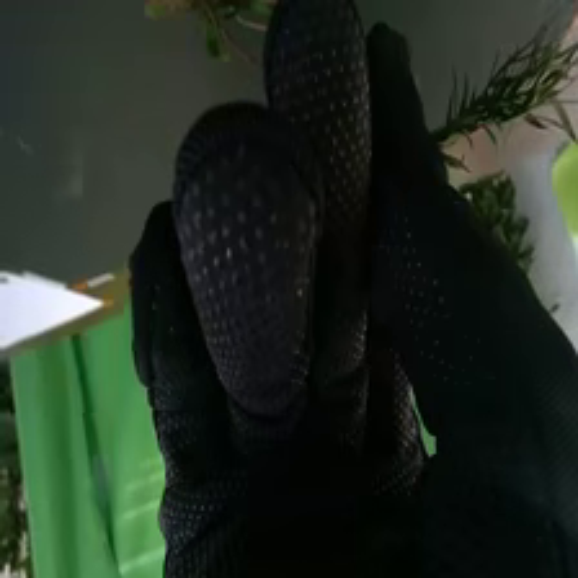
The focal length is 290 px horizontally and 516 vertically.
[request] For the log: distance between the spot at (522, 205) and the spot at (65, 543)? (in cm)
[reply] ~312.0 cm.
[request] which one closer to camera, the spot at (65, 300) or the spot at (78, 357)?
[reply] The spot at (65, 300).
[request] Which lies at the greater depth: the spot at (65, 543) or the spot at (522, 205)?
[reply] The spot at (522, 205).
